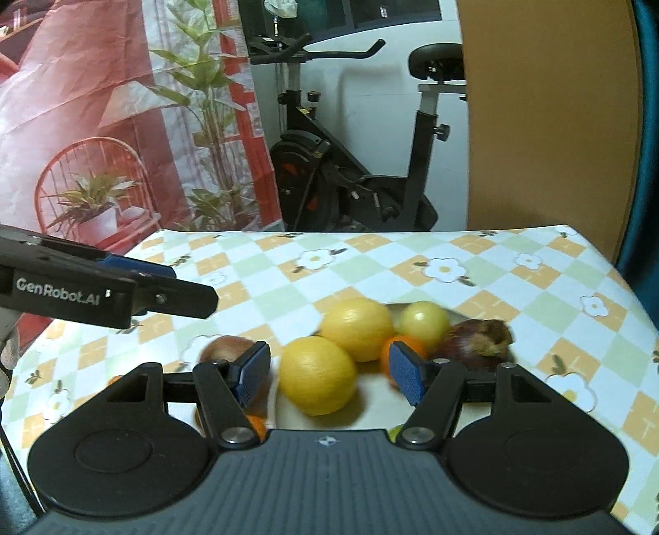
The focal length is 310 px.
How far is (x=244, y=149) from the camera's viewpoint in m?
1.08

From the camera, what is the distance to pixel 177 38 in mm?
718

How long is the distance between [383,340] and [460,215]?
3.501 ft

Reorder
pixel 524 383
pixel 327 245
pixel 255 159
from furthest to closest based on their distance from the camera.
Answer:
1. pixel 255 159
2. pixel 327 245
3. pixel 524 383

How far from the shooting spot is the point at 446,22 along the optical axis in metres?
0.75

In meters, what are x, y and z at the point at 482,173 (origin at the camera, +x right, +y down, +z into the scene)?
(0.276, -0.175, 0.476)

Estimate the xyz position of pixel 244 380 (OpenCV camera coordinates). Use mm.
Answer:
(-28, 36, 96)

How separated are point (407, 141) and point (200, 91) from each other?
818 millimetres

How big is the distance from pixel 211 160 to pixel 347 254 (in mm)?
814

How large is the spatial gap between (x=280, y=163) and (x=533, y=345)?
1.23 metres

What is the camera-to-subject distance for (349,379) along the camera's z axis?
8.17 inches

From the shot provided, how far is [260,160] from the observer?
1.14 m

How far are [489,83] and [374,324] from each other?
43.2cm

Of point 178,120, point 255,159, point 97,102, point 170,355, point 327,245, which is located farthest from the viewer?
point 255,159

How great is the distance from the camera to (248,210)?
3.850 ft

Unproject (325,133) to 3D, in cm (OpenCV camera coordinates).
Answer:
(-0.5, -51.6, 106.7)

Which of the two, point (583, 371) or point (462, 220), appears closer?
point (583, 371)

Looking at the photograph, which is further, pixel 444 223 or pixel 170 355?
pixel 444 223

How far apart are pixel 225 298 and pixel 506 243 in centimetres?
39.9

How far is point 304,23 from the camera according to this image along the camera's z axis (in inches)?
47.71

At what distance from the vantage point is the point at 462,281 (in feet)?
1.11

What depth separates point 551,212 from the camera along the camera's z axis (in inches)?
16.32

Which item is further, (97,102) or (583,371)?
(97,102)
